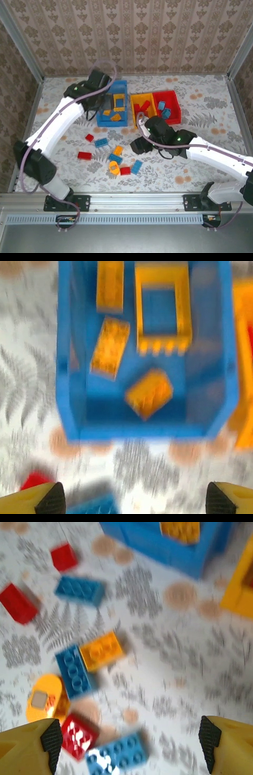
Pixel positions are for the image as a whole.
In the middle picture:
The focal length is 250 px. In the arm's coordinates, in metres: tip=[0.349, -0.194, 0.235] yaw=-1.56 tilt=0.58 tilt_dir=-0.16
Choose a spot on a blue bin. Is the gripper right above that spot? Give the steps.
Blue bin: at (148, 430)
Going straight down, the gripper lands at: (114, 450)
Error right in the image ~ 0.032 m
Error up in the image ~ 0.024 m
Image right, in the arm's axes = (cos(yaw), sin(yaw)) = (cos(-1.56), sin(-1.56)) = (0.011, -1.000)
Image up, in the arm's axes = (-sin(yaw), cos(yaw)) = (1.000, 0.011)
Move = error right * image right + error up * image up = 0.032 * (0.011, -1.000) + 0.024 * (1.000, 0.011) = (0.024, -0.032) m
Goal = tip + move = (0.349, -0.194) + (0.024, -0.032) = (0.373, -0.226) m
Length of the move = sqrt(0.024**2 + (-0.032)**2) = 0.040 m
Lined up (within 0.02 m)? 0.040 >= 0.02, so no
